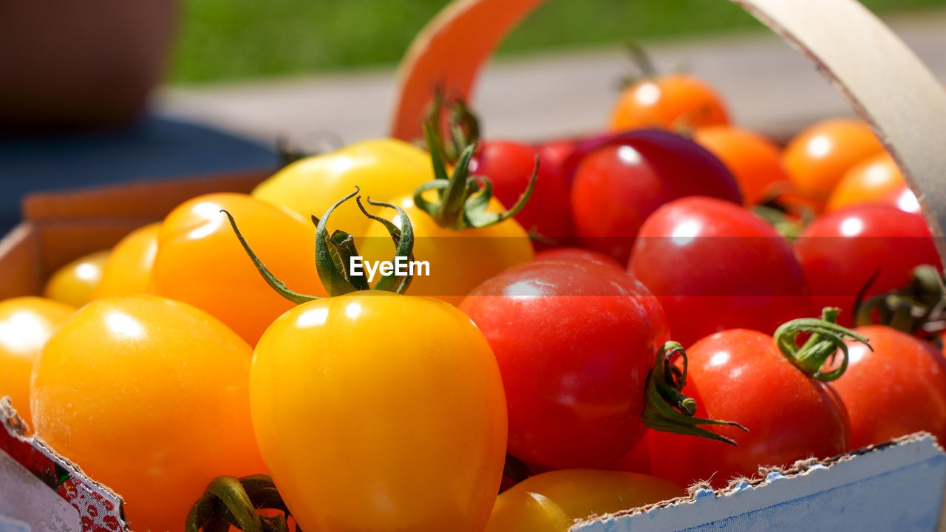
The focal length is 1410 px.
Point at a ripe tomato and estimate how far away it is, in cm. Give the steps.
Location: (570, 357)
Edge pixels: (549, 262), (594, 465)
Apparent span = √((594 - 549)² + (465 - 262)²) = 208 px
Physical span ≈ 3.2 cm
Distance from the camera = focal length · physical span / apparent span = 1410 · 3.2 / 208 = 21.7 cm
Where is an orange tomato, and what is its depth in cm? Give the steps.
Location: (228, 267)
Edge pixels: (158, 250), (315, 271)
Apparent span = √((315 - 158)² + (271 - 250)²) = 158 px
Physical span ≈ 2.7 cm
Distance from the camera = focal length · physical span / apparent span = 1410 · 2.7 / 158 = 24.1 cm
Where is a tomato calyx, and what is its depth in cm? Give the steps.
Location: (341, 255)
Edge pixels: (254, 264), (412, 245)
Apparent span = √((412 - 254)² + (264 - 245)²) = 159 px
Physical span ≈ 2.3 cm
Distance from the camera = focal length · physical span / apparent span = 1410 · 2.3 / 159 = 20.4 cm
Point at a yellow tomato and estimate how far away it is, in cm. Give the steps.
Location: (347, 174)
Edge pixels: (237, 219), (429, 161)
Apparent span = √((429 - 237)² + (219 - 161)²) = 201 px
Physical span ≈ 3.8 cm
Distance from the camera = focal length · physical span / apparent span = 1410 · 3.8 / 201 = 26.7 cm
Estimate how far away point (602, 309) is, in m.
0.220
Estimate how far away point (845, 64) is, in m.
0.224
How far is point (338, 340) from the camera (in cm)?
19.7
